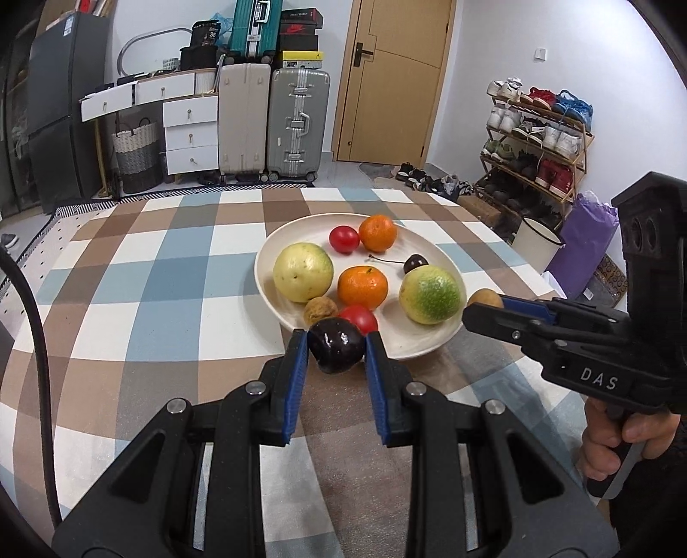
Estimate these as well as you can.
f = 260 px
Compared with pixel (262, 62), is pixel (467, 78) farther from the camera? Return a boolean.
true
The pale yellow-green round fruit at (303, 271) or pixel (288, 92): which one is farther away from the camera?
pixel (288, 92)
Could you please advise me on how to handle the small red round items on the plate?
Grip gently to avoid squashing them.
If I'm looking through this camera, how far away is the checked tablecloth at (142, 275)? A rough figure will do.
26 cm
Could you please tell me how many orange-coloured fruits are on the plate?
Two orange fruits.
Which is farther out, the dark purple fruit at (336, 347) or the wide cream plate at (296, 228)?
the wide cream plate
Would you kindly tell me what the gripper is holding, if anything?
The gripper is holding a shiny, dark, round fruit between its two jaws.
